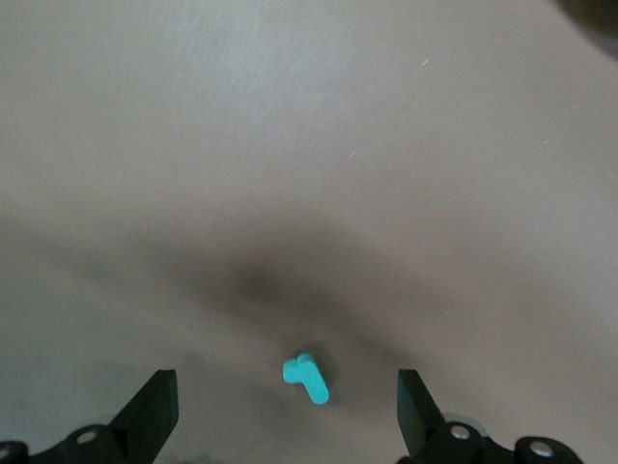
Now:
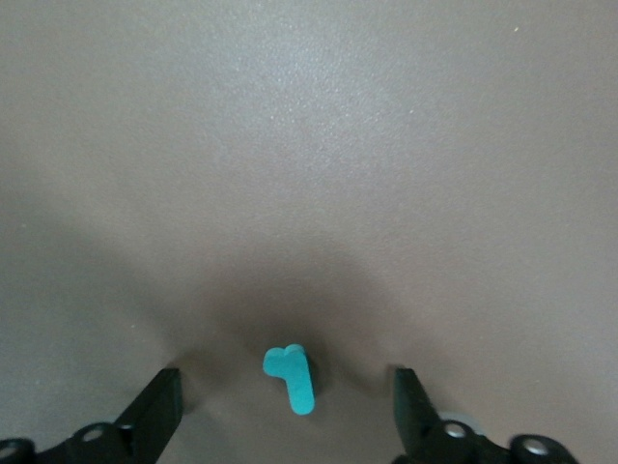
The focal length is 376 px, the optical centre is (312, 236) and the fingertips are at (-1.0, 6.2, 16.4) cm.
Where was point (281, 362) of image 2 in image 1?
[296, 372]
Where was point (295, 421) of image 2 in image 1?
[315, 411]
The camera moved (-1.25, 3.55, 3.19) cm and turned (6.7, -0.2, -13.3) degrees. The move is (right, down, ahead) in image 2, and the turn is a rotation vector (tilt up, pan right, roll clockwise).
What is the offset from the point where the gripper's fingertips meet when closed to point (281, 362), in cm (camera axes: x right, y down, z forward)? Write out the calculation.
In image 1: (296, 372)
Lens distortion: small
With the camera's turn undone = (296, 372) rotated by (-6.7, 0.2, 13.3) degrees = (259, 416)
Parallax in y = 416 - 362 = 54 px
Pixels from centre = 416 - 236 = 180 px
Depth = (focal length * move down - pixels from centre * move ahead) / parallax = (376 * 3.55 - 180 * 3.19) / 54 = (1334.8 - 574.2) / 54 = 760.6 / 54 = 14.1 cm
Right of the camera = (x - centre x) * depth / focal length = (281 - 312) * 14.1 / 376 = -1.2 cm
Down from the camera = (y - centre y) * depth / focal length = (362 - 236) * 14.1 / 376 = 4.7 cm
Offset = (right, down, depth) - fingertips = (-1.2, 4.7, 14.1) - (-1.0, 6.2, 16.4) = (-0.2, -1.5, -2.3) cm
Between the fingers? maybe
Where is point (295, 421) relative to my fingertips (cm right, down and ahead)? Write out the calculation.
In image 1: (315, 411)
Lens distortion: small
With the camera's turn undone = (315, 411) rotated by (-6.7, 0.2, 13.3) degrees = (268, 463)
Parallax in y = 463 - 421 = 42 px
Pixels from centre = 463 - 236 = 227 px
Depth = (focal length * move down - pixels from centre * move ahead) / parallax = (376 * 3.55 - 227 * 3.19) / 42 = (1334.8 - 724.13) / 42 = 610.67 / 42 = 14.5 cm
Right of the camera = (x - centre x) * depth / focal length = (295 - 312) * 14.5 / 376 = -0.7 cm
Down from the camera = (y - centre y) * depth / focal length = (421 - 236) * 14.5 / 376 = 7.1 cm
Offset = (right, down, depth) - fingertips = (-0.7, 7.1, 14.5) - (-1.0, 6.2, 16.4) = (0.3, 0.9, -1.9) cm
Between the fingers? yes
